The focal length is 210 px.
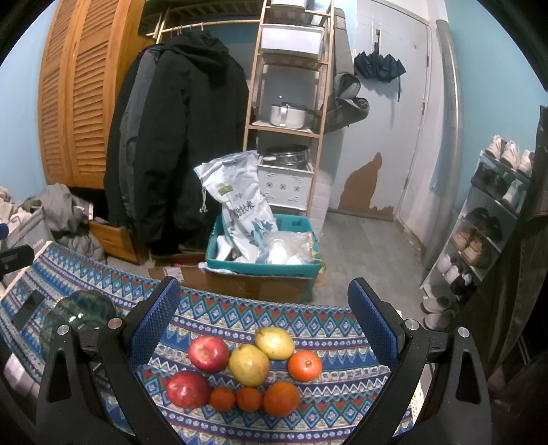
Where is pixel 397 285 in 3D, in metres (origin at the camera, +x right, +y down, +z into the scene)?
(0.782, 0.379, 1.027)

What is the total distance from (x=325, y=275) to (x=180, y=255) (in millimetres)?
743

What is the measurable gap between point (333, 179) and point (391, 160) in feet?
2.548

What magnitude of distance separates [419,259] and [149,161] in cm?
170.0

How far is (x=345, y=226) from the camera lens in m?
1.549

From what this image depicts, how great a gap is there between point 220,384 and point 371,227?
5.323 ft

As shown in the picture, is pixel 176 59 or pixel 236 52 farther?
pixel 236 52

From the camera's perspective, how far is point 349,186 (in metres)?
1.614

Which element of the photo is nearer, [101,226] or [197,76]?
[197,76]

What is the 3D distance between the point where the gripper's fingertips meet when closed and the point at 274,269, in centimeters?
48.8

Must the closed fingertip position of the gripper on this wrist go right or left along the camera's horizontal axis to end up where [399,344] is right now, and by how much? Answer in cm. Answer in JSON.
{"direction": "right", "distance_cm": 4.9}

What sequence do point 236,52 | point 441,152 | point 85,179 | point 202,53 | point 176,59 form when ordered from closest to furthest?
point 176,59 → point 202,53 → point 85,179 → point 236,52 → point 441,152

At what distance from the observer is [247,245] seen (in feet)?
2.191

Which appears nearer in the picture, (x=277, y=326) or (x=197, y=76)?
(x=277, y=326)

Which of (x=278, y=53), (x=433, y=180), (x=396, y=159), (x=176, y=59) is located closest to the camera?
(x=176, y=59)

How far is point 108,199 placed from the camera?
660 mm

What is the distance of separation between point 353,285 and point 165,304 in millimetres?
96

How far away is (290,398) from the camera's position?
0.790 ft

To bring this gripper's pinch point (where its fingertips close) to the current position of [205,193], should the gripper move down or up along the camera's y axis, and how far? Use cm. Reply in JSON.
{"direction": "up", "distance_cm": 12.2}

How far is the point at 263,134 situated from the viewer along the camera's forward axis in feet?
3.234

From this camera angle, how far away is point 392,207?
1659 mm

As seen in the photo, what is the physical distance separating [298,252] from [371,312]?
57.5 centimetres

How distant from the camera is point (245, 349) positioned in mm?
309

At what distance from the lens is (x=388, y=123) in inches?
51.47

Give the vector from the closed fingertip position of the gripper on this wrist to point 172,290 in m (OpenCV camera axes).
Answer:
(-0.049, -0.001, -0.031)

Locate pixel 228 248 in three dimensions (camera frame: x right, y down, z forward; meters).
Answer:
(-0.119, 0.089, 0.687)

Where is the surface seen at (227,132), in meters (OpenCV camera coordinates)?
(-0.137, -0.321, 0.714)
